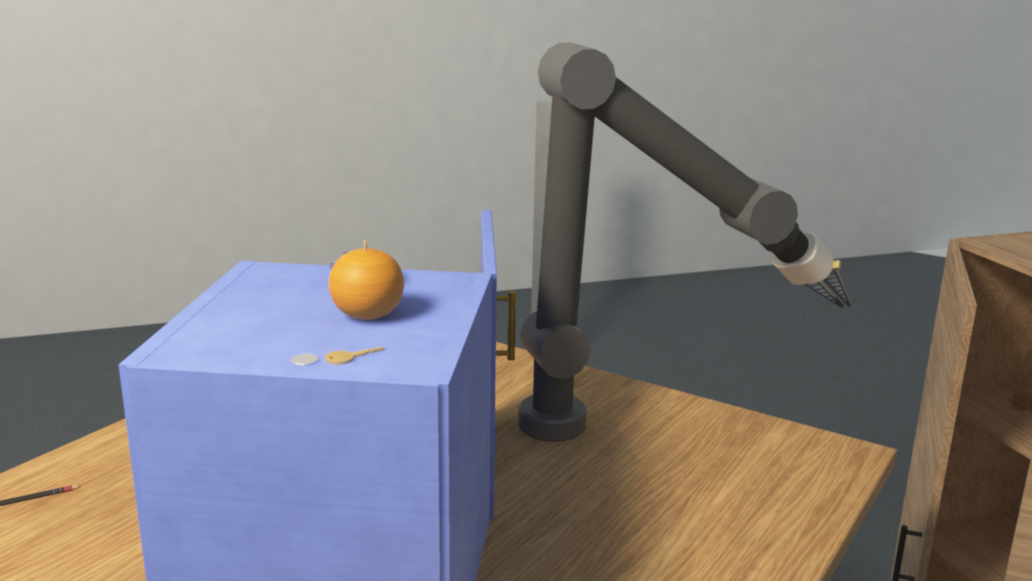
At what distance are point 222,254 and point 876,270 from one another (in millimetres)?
3020

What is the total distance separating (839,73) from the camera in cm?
459.9

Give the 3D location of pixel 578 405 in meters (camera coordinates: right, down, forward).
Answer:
(0.093, 0.172, 1.484)

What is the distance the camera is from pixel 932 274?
473.3 cm

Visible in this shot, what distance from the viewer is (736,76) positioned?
4434 millimetres

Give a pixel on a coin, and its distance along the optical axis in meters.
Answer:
[304, 360], 0.893 meters

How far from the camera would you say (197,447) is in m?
0.896

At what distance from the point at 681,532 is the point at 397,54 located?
303.8cm

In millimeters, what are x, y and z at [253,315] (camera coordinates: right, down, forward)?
(-265, 26, 999)

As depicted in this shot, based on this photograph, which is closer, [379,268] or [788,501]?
[379,268]

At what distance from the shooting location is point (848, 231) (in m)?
4.913

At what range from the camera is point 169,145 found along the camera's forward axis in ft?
12.348

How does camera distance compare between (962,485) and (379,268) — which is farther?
(962,485)

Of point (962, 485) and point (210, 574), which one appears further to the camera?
point (962, 485)

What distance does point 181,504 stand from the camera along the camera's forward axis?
919 mm

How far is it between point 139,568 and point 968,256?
1.539 metres

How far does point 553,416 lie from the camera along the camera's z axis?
1.449 m

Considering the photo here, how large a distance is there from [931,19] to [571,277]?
3.979 m
